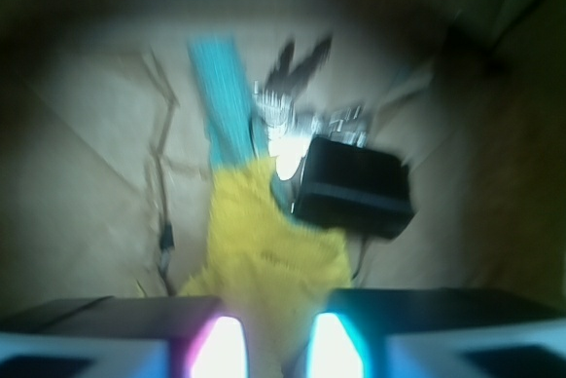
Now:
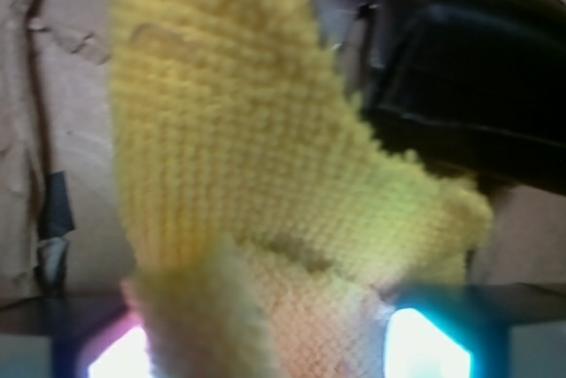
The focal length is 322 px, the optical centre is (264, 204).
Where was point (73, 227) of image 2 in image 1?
[174, 247]
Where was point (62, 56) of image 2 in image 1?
[174, 174]
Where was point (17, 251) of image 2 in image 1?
[149, 257]
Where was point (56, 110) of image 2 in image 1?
[170, 197]
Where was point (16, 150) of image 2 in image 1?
[152, 214]
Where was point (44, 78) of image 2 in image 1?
[165, 183]
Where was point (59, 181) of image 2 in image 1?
[170, 227]
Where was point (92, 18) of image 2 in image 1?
[187, 159]
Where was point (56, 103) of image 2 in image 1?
[170, 194]
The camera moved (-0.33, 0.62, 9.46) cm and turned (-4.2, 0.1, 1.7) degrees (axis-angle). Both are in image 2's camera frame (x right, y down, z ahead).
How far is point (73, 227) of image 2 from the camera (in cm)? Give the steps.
Same point in image 1: (174, 247)
Lens distortion: small
With the camera's turn undone = (174, 247) rotated by (4.2, -0.1, -1.7) degrees = (175, 226)
Parallax in x = 175 − 73 = 102 px
Pixels from centre = 175 − 264 = -89 px
Depth = (focal length × move right − pixels from centre × move ahead) / parallax = (322 × (-0.33) − (-89) × 9.46) / 102 = (-106.26 − (-841.94)) / 102 = 735.68 / 102 = 7.2 cm
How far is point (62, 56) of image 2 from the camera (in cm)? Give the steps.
Same point in image 1: (174, 174)
Lens distortion: too large to triangulate
Estimated depth ≈ 6.5 cm
